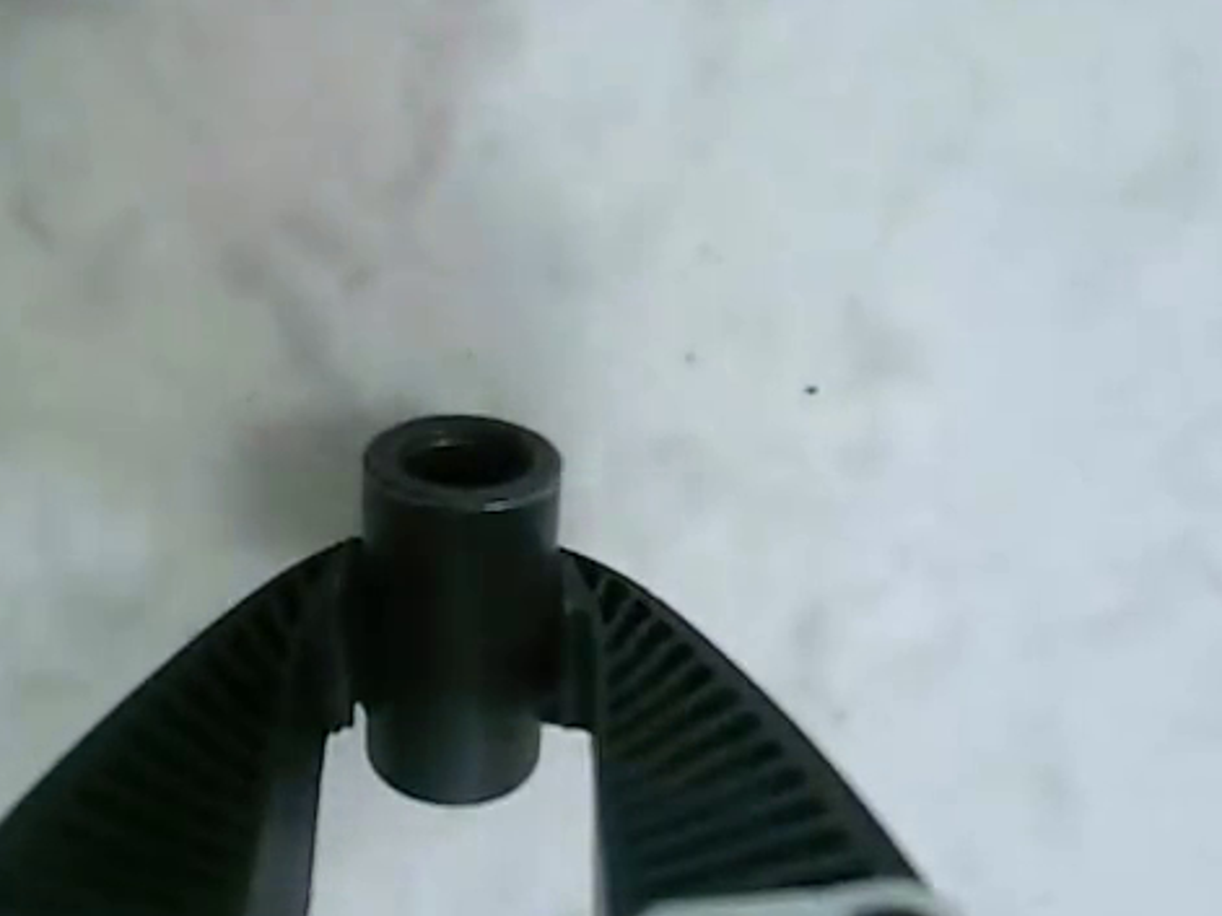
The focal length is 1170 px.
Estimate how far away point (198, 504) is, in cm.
12.7
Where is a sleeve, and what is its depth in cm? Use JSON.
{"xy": [465, 668], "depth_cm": 11.3}
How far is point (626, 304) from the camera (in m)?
0.121
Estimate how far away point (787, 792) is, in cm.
9.0
